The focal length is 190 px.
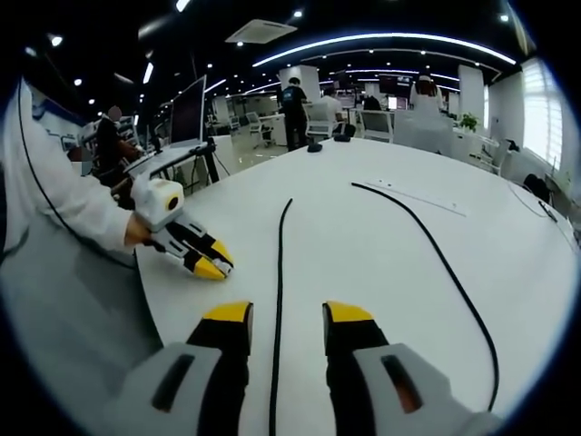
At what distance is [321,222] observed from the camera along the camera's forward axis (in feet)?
1.223

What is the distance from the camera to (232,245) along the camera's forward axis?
0.346m

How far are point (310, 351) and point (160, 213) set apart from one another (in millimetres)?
262

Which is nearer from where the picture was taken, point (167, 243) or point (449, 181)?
point (167, 243)

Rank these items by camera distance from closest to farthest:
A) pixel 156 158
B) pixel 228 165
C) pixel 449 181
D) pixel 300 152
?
pixel 449 181 → pixel 156 158 → pixel 300 152 → pixel 228 165

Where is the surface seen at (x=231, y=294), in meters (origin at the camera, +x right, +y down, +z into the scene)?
(-0.086, 0.109, 0.252)

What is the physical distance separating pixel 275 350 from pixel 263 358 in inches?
0.67

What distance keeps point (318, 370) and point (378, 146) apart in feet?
3.157

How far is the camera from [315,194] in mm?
475

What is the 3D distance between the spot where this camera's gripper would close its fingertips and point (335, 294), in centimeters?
12.8

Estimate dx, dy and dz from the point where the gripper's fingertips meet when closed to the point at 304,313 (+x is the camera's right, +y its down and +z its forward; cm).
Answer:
(1.3, 5.5, 9.2)

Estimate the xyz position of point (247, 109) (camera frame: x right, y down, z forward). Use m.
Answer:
(-1.439, -3.659, 5.523)

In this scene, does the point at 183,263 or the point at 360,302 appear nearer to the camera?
the point at 360,302

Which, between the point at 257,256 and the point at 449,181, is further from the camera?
the point at 449,181

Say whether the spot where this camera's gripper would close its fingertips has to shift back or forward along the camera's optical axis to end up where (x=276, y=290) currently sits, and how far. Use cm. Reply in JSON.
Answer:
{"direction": "forward", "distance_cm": 12.8}

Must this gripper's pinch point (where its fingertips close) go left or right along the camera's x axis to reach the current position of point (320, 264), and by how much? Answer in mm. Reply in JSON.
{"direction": "right", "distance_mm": 42}

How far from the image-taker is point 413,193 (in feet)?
1.390

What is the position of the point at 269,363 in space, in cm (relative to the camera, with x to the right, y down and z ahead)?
(-2.3, 15.8, 16.5)

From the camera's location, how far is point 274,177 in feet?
1.996

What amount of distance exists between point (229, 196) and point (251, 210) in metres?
0.127

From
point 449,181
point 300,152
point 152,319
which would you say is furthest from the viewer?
point 300,152

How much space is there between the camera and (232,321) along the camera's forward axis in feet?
0.269

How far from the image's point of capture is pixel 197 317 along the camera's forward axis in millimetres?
220

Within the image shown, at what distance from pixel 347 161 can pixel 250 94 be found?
6.393m

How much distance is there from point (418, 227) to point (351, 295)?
21.2cm

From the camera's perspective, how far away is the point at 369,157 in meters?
0.697

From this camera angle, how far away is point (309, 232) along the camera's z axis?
1.163ft
